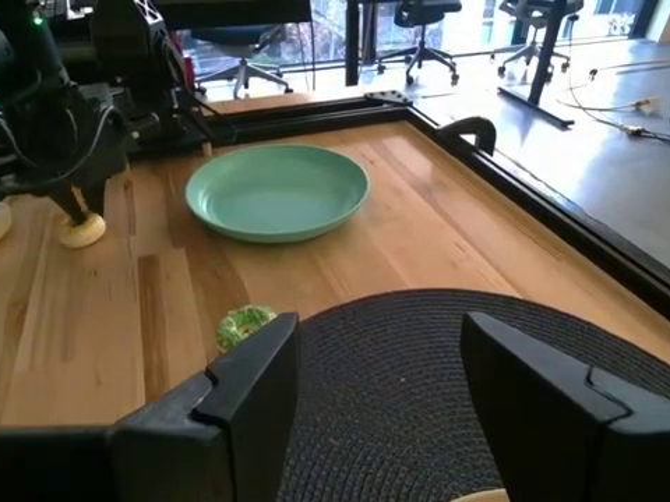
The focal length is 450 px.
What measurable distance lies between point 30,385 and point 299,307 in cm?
20.0

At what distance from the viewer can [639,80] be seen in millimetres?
3630

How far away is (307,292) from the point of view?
402 millimetres

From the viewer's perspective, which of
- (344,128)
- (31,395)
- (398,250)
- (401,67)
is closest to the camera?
(31,395)

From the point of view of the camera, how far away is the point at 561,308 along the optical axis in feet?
1.253

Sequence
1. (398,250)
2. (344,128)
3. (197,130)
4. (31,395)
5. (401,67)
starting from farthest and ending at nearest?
(401,67) → (344,128) → (197,130) → (398,250) → (31,395)

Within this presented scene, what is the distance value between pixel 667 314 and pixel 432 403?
0.228m

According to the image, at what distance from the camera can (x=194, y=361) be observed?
341 mm

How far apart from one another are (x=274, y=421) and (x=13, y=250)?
477mm

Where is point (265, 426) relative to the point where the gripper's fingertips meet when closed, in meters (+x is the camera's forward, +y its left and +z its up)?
(-0.032, 0.025, -0.010)

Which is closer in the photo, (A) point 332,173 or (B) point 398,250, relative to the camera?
(B) point 398,250

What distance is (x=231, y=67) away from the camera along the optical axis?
3261 mm

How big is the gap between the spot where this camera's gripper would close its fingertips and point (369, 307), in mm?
275

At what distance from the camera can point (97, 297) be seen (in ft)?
1.302

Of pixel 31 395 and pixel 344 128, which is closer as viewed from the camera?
pixel 31 395

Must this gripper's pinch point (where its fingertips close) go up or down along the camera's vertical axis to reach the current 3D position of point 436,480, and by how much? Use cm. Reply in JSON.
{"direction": "down", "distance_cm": 11.5}

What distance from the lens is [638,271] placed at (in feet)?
1.311

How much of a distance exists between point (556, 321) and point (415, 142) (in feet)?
1.175

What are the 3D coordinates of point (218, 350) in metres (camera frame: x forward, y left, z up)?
(0.349, 0.088, -0.076)

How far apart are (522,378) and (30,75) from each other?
407 millimetres

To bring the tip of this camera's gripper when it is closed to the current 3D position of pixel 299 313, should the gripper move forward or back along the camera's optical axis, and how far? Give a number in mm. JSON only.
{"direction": "forward", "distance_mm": 272}

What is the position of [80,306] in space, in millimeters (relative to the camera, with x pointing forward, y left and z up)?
(389, 214, -47)

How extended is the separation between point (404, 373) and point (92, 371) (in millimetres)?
225

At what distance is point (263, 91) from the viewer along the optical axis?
3.118 m

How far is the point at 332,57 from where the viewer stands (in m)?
3.387

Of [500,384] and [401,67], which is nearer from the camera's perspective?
[500,384]

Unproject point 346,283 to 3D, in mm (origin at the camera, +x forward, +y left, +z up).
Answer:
(410, -11, -29)
